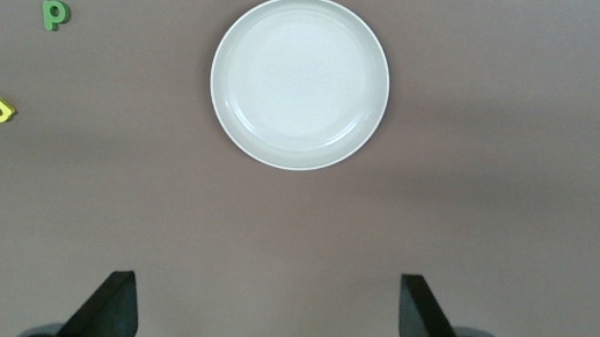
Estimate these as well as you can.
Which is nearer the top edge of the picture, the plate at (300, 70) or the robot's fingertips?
the plate at (300, 70)
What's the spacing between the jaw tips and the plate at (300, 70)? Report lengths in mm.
369
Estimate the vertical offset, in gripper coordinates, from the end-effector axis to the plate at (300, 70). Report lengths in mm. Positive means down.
-77
